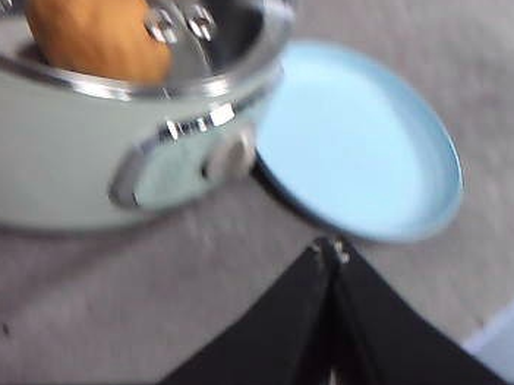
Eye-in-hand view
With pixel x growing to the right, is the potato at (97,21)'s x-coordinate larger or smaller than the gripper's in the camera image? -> smaller
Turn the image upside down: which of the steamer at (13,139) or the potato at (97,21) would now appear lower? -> the potato
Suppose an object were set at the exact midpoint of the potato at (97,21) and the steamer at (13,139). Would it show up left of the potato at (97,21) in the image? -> yes
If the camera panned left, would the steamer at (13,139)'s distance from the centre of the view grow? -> no
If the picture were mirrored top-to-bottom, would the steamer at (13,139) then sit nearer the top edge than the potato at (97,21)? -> yes
